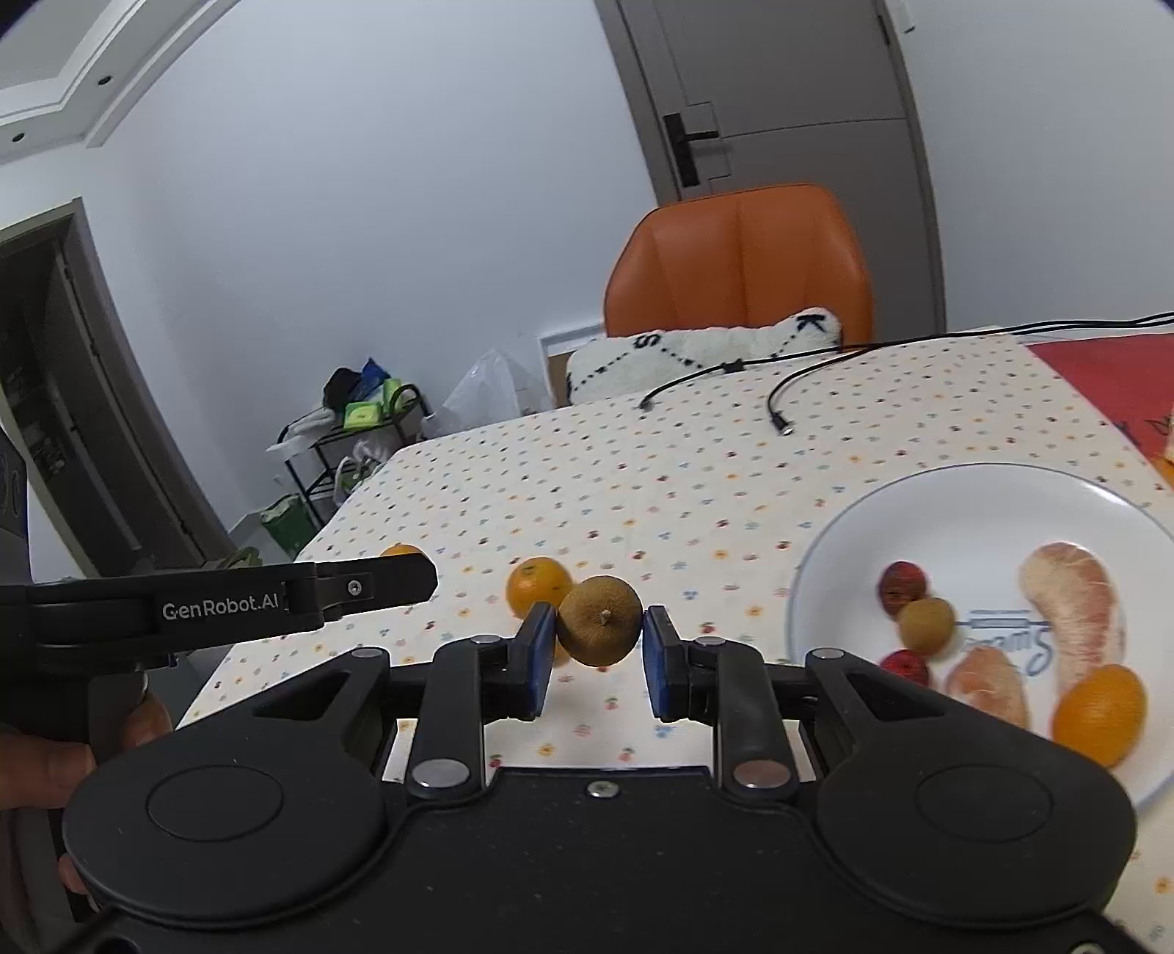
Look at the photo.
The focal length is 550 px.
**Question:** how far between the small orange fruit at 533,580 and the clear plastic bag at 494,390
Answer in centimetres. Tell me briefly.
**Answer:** Around 144.0 cm, point to point.

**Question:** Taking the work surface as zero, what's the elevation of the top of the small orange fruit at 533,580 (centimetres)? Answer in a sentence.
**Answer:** It reaches 3.2 cm.

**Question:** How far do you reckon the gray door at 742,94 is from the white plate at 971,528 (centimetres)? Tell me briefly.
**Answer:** About 159.3 cm, straight-line.

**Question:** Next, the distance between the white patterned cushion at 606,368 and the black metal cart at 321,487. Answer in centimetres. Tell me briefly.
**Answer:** Best guess: 176.4 cm.

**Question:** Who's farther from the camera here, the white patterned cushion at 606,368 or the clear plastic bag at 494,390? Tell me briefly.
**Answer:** Looks like the clear plastic bag.

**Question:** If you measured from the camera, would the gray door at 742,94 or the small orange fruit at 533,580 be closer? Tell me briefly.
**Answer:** The small orange fruit, it seems.

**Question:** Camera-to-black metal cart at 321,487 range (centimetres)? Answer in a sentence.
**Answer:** Its depth is about 215.2 cm.

